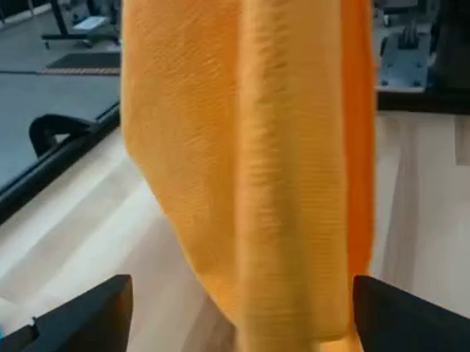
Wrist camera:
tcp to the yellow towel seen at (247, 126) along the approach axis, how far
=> 0.007 meters
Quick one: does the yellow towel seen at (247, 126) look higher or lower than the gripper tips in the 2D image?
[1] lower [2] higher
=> [2] higher
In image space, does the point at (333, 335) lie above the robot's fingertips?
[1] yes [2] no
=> [2] no
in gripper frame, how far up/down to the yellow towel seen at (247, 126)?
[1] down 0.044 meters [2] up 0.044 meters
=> [2] up 0.044 meters
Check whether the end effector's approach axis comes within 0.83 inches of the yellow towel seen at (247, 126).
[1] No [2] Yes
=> [1] No
